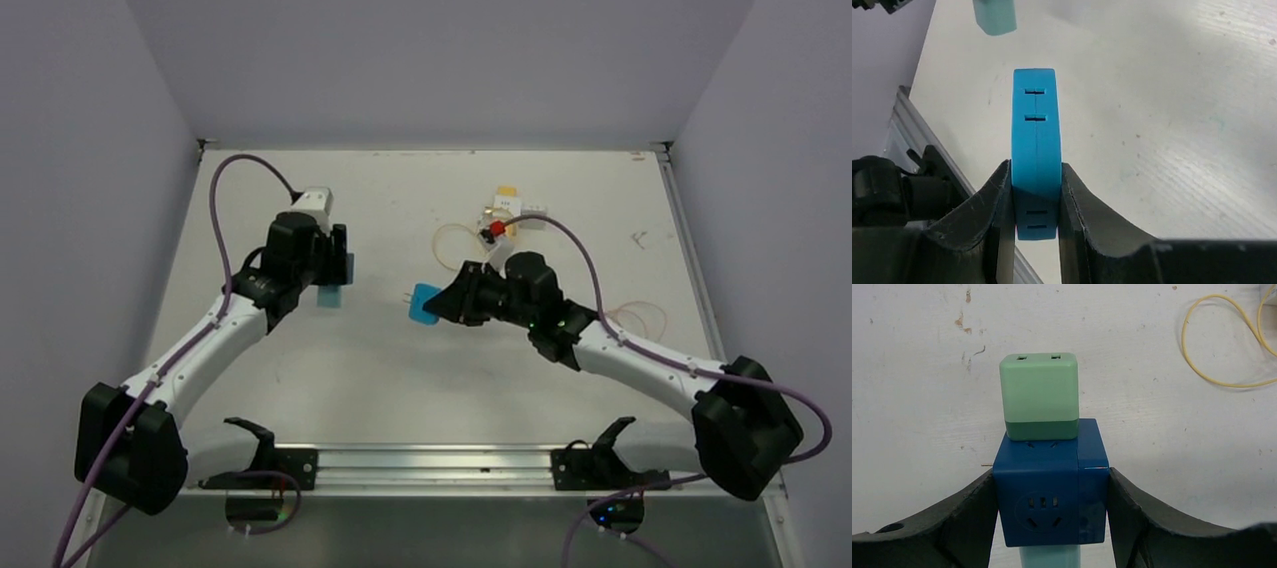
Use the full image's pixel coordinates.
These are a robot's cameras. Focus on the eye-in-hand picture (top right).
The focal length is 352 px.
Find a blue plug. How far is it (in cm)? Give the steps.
Position in the image: (1036, 124)
Opposite edges: (1036, 69), (1036, 239)
Apparent size = 239 - 69 = 170 px
Physical size ≈ 6.4 cm
Distance from the camera = focal length × physical size / apparent size = 352 × 6.4 / 170 = 13.3 cm
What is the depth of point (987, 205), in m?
0.096
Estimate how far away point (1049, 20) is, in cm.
39.1
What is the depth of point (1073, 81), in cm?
35.6
